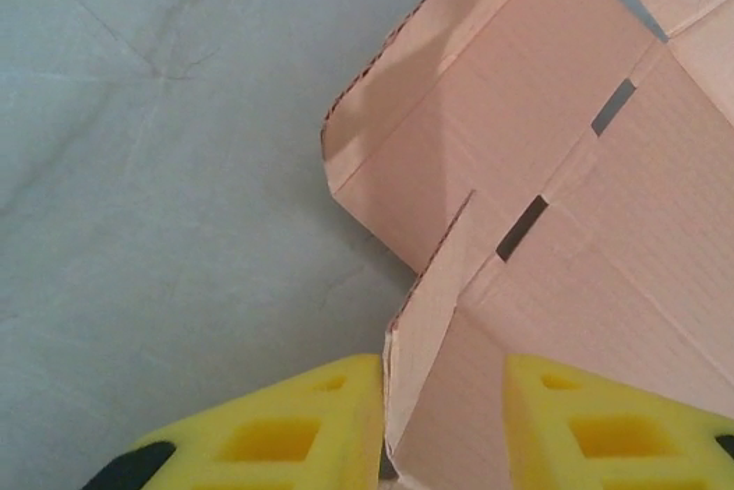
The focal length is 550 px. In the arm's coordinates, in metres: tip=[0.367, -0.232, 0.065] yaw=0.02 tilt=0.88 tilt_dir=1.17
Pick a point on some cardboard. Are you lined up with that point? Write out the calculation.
Cardboard: pixel (702, 264)
Where the gripper would land if lowered vertically: (410, 381)
Error right in the image ~ 0.103 m
Error up in the image ~ 0.031 m
Image right, in the arm's axes = (cos(yaw), sin(yaw)) = (cos(0.02), sin(0.02)) = (1.000, 0.020)
Image up, in the arm's axes = (-sin(yaw), cos(yaw)) = (-0.020, 1.000)
Move = error right * image right + error up * image up = 0.103 * (1.000, 0.020) + 0.031 * (-0.020, 1.000) = (0.102, 0.033) m
Target = tip + move = (0.367, -0.232) + (0.102, 0.033) = (0.469, -0.199) m
Distance to move = sqrt(0.102**2 + 0.033**2) = 0.107 m
Lined up (within 0.02 m)? 0.107 >= 0.02, so no
